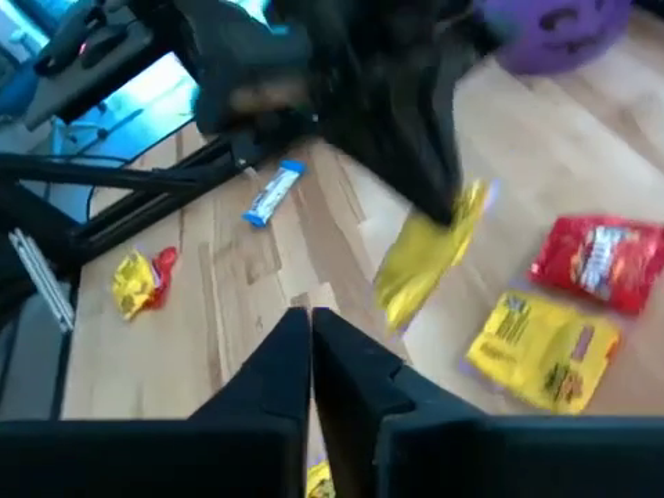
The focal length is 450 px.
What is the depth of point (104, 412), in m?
0.496
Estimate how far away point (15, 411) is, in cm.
57.8
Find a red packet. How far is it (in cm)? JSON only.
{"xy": [605, 253], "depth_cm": 31.2}
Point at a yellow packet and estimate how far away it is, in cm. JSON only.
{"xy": [544, 346], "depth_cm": 30.3}
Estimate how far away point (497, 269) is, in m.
0.356
